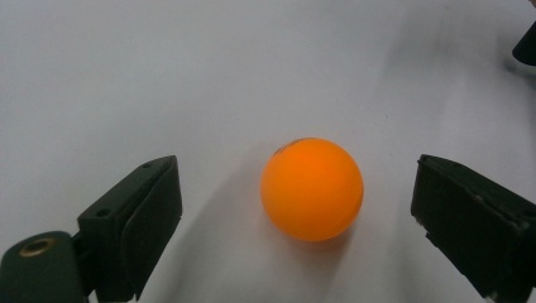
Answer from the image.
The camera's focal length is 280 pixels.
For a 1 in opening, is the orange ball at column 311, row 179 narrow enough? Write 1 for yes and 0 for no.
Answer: 0
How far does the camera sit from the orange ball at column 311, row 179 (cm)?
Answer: 9.5 cm
